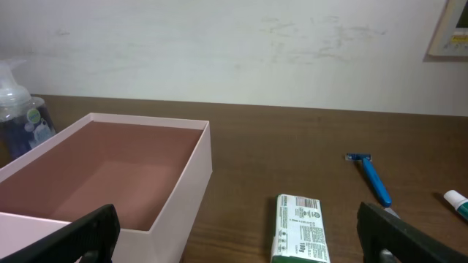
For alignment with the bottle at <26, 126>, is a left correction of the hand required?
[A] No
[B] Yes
B

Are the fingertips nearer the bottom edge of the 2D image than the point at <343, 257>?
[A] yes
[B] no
B

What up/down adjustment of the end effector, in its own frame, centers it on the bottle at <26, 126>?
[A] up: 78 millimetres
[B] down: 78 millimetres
B

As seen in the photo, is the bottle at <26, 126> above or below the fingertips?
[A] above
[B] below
A

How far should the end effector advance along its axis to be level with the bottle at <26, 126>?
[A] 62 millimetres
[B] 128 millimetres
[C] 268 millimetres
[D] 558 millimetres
C

